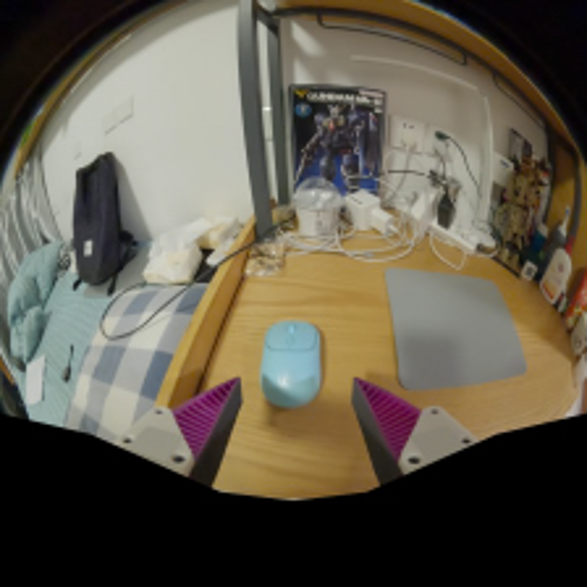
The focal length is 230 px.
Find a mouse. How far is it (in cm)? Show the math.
Pixel: (286, 362)
Endpoints: (263, 364), (321, 364)
Size in the image = 321 − 263 = 58 px
True size ≈ 6.2 cm
Depth = focal length × true size ÷ size in the image = 230 × 6.2 ÷ 58 = 24.6 cm
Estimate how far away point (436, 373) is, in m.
0.232
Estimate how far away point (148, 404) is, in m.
0.233
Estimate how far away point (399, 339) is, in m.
0.272
